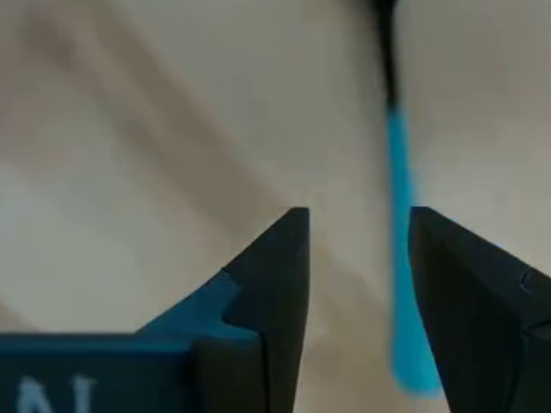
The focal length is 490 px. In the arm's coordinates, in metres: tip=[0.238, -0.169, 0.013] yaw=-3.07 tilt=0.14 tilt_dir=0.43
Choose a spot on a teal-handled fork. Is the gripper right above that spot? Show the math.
Teal-handled fork: pixel (393, 121)
Spot straight below the gripper: (375, 194)
Gap right in the image ≈ 0.003 m
Gap up in the image ≈ 0.020 m
Image right, in the arm's axes = (cos(yaw), sin(yaw)) = (cos(-3.07), sin(-3.07)) = (-0.997, -0.072)
Image up, in the arm's axes = (-sin(yaw), cos(yaw)) = (0.072, -0.997)
Move = gap right * image right + gap up * image up = 0.003 * (-0.997, -0.072) + 0.020 * (0.072, -0.997) = (-0.002, -0.020) m
Goal = tip + move = (0.238, -0.169) + (-0.002, -0.020) = (0.236, -0.189) m
Distance to move = sqrt((-0.002)^2 + (-0.020)^2) = 0.02010 m
Lined up (within 0.02 m)? 0.02010 >= 0.02, so no
